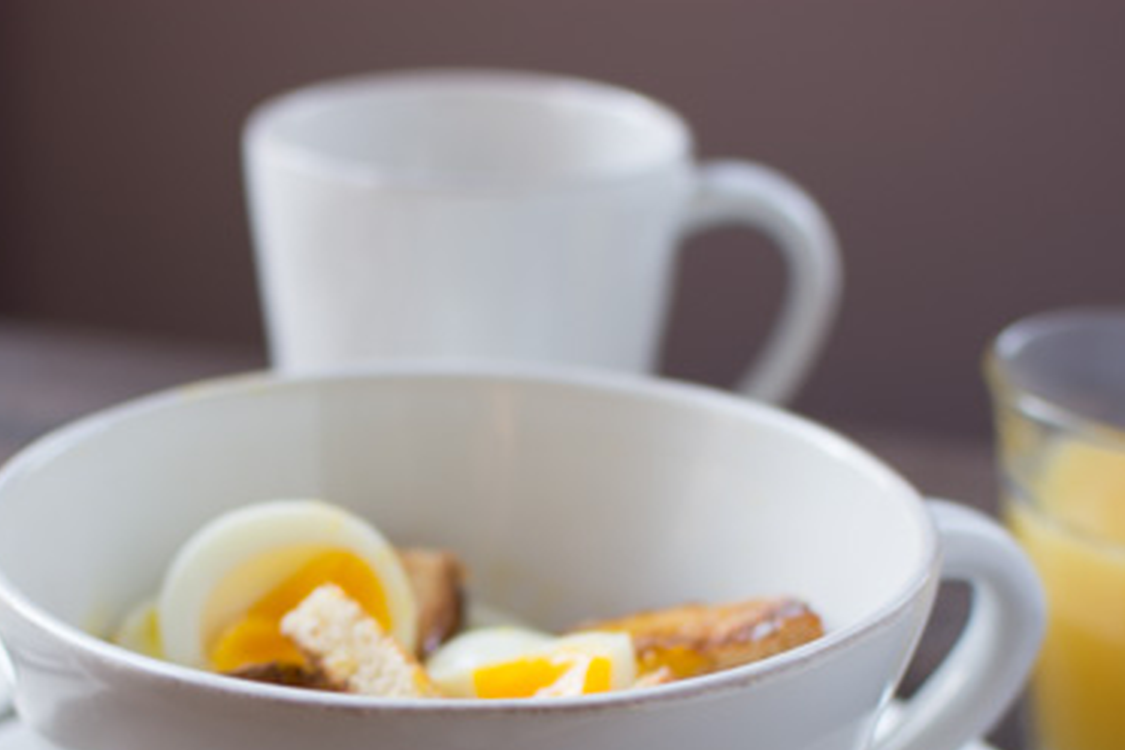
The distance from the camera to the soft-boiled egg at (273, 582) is 47.3 centimeters.
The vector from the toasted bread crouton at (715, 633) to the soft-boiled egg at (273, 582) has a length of 6.9 centimeters.
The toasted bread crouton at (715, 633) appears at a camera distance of 45.1 centimeters.
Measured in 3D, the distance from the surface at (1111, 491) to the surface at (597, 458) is 10.1 centimeters.
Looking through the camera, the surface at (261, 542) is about 47.2 centimeters away.
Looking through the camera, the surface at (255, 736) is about 38.9 centimeters away.
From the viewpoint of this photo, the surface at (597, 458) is 50.2 centimeters away.
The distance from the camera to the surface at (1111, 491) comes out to 54.1 centimeters.
